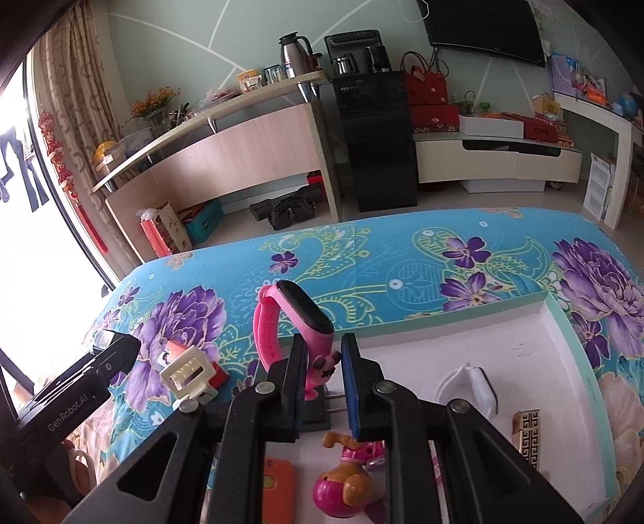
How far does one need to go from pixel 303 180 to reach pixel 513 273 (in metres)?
1.45

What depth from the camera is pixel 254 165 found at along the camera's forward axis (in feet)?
4.32

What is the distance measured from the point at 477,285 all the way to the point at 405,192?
106.8 cm

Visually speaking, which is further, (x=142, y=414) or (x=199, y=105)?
(x=199, y=105)

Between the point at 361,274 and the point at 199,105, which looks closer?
the point at 361,274

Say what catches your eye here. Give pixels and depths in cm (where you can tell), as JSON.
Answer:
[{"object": "pink wristband", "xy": [297, 321], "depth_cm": 11.9}, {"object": "white box", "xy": [564, 323]}, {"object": "gold-patterned block", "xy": [527, 435]}]

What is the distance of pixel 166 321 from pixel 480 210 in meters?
0.53

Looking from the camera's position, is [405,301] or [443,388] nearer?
[443,388]

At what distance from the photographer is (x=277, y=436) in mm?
62

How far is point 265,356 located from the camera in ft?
0.48

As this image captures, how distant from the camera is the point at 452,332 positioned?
20.5cm

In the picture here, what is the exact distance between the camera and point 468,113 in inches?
42.37

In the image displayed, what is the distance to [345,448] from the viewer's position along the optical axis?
0.455ft

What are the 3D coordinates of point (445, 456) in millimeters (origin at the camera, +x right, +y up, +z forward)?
(38, -54, 52)

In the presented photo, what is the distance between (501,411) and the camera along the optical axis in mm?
137

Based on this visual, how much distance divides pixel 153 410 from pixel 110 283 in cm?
158.6

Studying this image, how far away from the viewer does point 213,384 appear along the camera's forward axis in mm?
219

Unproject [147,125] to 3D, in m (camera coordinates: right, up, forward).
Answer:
(-1.205, 1.054, 1.152)
